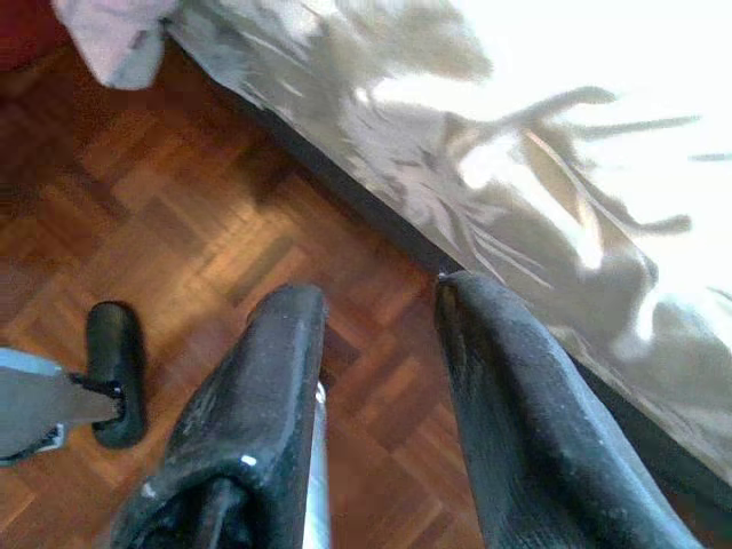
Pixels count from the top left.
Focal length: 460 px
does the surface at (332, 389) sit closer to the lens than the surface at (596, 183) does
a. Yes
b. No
b
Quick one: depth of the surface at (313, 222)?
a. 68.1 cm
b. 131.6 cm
a
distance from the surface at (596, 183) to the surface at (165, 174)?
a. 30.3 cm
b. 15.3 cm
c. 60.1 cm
c
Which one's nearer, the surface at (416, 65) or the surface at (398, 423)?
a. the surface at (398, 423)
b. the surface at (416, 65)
b
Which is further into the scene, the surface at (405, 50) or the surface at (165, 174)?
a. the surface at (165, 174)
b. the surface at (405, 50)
a
